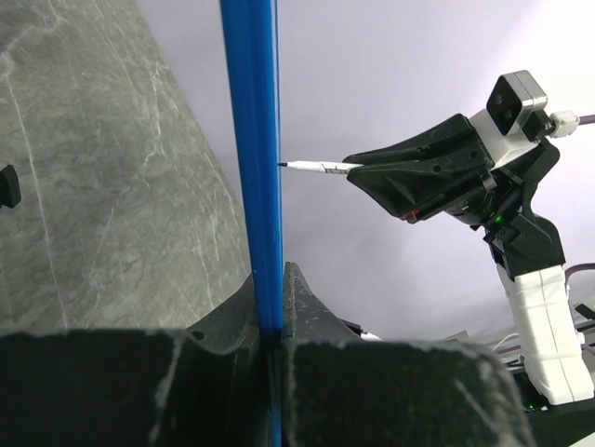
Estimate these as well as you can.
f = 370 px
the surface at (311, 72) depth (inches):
27.2
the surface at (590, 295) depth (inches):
29.0
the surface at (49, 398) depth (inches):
1.2
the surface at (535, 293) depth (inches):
16.3
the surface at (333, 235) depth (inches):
30.1
